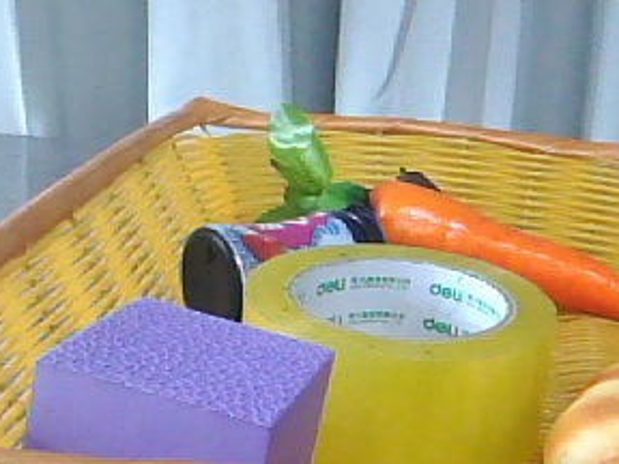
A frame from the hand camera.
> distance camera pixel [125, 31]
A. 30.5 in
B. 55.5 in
A. 30.5 in
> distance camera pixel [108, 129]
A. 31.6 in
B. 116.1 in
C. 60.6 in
A. 31.6 in
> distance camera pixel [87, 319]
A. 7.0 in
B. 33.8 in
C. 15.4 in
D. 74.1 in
C. 15.4 in
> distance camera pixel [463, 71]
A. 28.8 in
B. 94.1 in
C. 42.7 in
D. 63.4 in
A. 28.8 in
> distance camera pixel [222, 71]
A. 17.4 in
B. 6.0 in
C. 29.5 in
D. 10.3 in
C. 29.5 in
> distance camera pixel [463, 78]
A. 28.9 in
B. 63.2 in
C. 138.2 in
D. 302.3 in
A. 28.9 in
